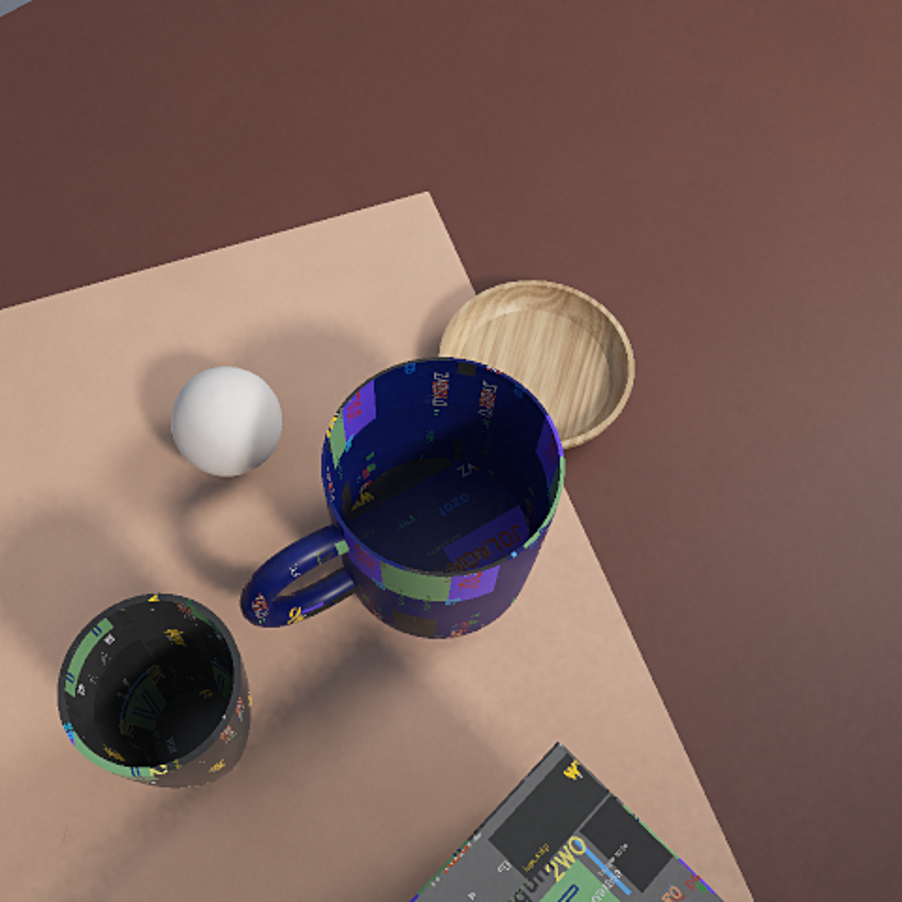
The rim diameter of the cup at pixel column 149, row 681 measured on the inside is 4 centimeters.
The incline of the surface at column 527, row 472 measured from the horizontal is 88°.
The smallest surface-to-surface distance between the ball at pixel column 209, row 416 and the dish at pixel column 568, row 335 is 6 centimeters.
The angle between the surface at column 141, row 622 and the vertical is 3°.
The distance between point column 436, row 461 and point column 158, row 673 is 13 centimeters.
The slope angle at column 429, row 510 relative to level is 0°.
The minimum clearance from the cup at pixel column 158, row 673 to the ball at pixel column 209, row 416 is 7 centimeters.
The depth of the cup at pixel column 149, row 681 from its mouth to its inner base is 7 centimeters.
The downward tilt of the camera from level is 64°.
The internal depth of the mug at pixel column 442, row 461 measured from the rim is 7 centimeters.
